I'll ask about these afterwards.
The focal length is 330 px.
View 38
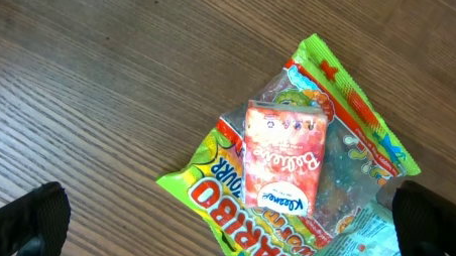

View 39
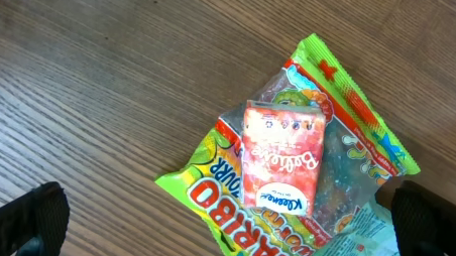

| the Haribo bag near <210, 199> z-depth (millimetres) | 242 |
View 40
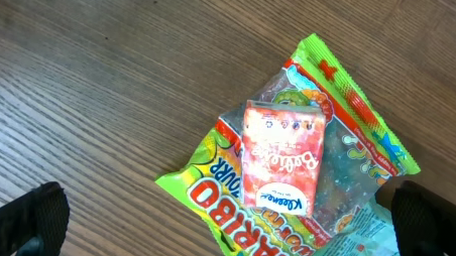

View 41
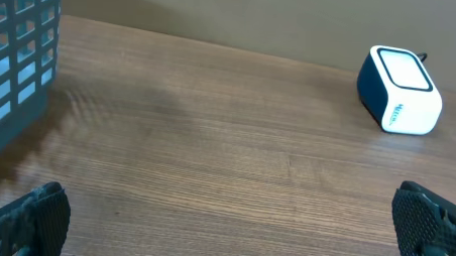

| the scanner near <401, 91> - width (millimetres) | 103 |
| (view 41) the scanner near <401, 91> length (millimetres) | 148 |
